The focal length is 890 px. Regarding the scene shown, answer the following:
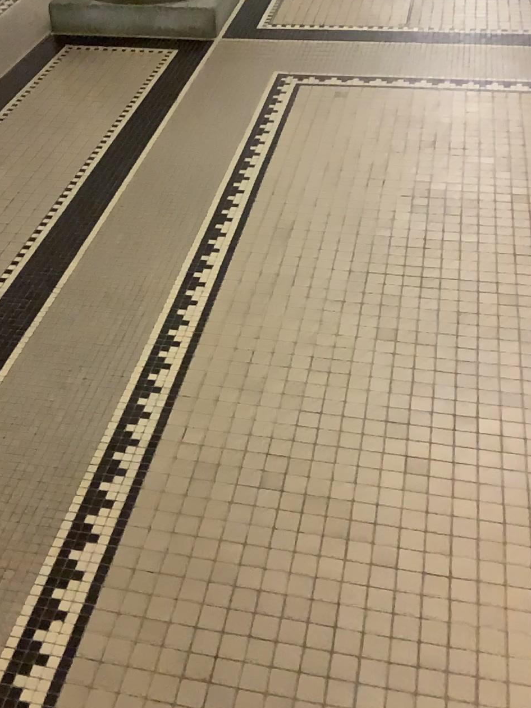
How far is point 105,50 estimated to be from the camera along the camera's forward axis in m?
3.60

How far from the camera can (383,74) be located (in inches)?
128

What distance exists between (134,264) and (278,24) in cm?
183

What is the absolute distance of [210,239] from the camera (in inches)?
95.2

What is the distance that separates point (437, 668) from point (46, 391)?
39.0 inches

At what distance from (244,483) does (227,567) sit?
7.8 inches

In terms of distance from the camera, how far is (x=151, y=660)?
57.1 inches

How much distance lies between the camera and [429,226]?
7.99 ft

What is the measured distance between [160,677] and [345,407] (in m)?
0.69

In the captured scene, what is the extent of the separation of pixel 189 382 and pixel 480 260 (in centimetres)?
85

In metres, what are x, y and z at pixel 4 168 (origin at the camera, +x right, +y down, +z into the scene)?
(-0.83, -0.59, 2.79)

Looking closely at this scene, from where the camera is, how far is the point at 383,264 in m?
2.30

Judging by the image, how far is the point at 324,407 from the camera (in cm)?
190

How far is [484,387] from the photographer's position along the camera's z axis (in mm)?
1936

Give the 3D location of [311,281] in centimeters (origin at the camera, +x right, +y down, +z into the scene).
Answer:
(12, -18, 225)

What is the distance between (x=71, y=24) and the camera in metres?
3.64

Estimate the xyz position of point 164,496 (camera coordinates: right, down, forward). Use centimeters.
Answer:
(-19, 27, 172)
